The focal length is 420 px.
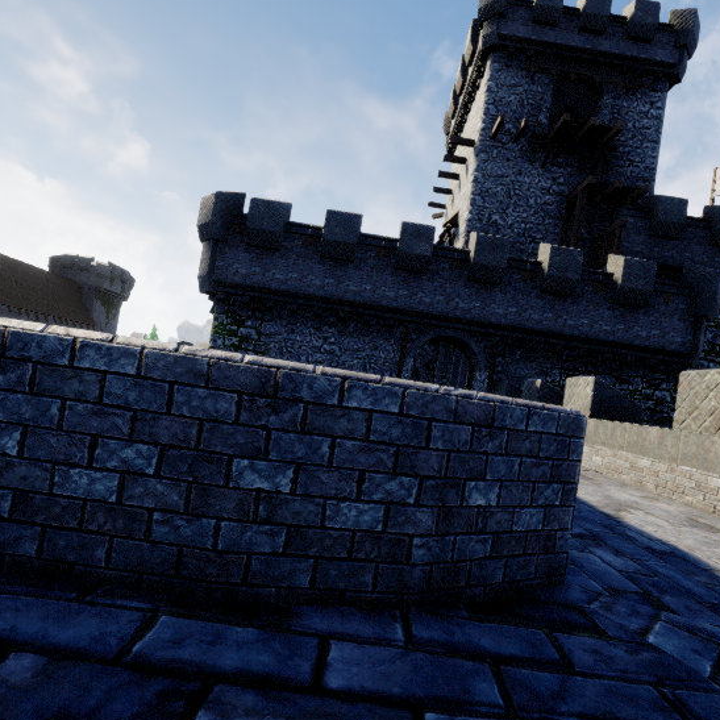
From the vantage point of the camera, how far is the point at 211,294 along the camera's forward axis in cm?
1779

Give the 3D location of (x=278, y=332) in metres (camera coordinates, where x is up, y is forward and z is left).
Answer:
(1.09, 17.65, 3.35)

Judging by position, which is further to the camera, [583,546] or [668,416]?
[668,416]

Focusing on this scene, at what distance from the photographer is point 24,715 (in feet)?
3.54

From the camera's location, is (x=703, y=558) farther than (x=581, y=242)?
No

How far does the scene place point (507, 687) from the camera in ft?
4.63

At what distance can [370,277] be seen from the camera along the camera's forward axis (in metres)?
17.3

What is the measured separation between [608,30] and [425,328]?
65.0 feet

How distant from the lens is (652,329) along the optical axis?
667 inches

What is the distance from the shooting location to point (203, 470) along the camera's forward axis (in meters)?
1.75

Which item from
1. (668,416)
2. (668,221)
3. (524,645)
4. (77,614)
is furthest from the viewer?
(668,221)

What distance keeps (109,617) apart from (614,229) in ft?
79.3

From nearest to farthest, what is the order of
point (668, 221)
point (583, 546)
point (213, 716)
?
point (213, 716)
point (583, 546)
point (668, 221)

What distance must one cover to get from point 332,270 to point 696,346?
49.9ft

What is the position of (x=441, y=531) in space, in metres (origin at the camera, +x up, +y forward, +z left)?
(-0.80, 1.91, -0.38)

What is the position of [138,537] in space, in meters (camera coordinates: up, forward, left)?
(-0.74, 1.74, 0.91)

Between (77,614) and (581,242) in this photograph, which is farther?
(581,242)

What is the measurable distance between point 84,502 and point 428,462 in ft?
4.76

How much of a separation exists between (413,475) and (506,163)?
24.7 meters

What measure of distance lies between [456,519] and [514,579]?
56cm

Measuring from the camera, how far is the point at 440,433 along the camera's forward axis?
1.90 metres

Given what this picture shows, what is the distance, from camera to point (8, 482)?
1.76m

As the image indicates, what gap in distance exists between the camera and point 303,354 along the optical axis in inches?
691
